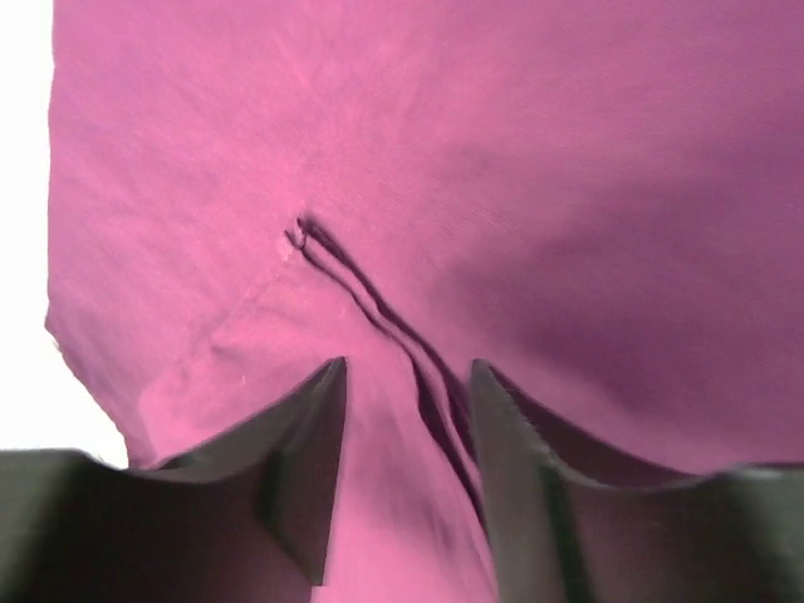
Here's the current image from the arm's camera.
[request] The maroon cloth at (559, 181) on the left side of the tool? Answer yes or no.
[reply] no
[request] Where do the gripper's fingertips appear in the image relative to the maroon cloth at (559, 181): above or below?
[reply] below
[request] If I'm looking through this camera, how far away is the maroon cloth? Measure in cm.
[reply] 12.9 cm
